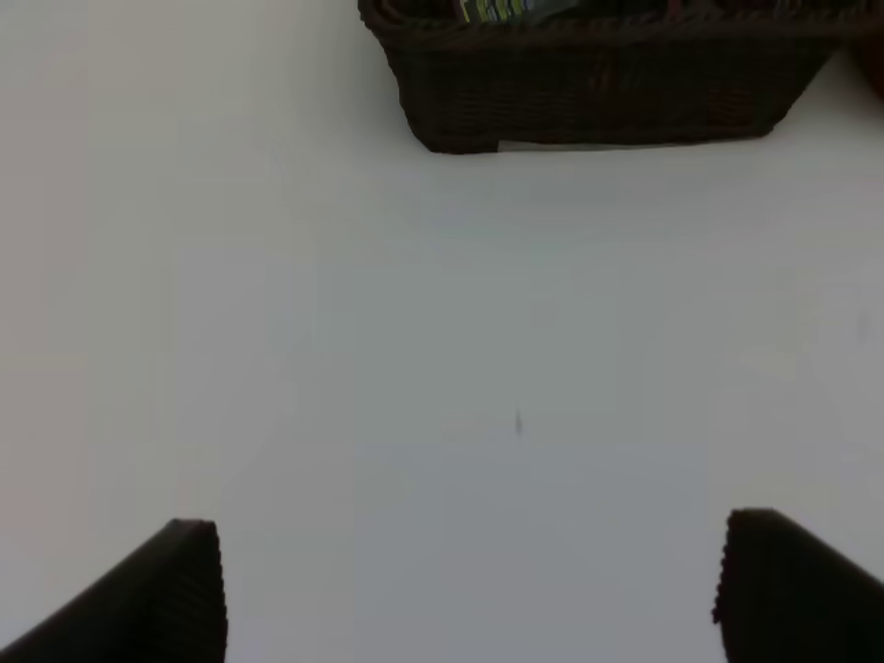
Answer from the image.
Where is the dark brown basket at (655, 72) left-right relative to the gripper fingers, and how far?
[A] left: 11.6 cm [B] right: 11.6 cm
B
For the hand to aim right at the dark brown basket at (655, 72), up or down according to its camera?
[A] down [B] up
B
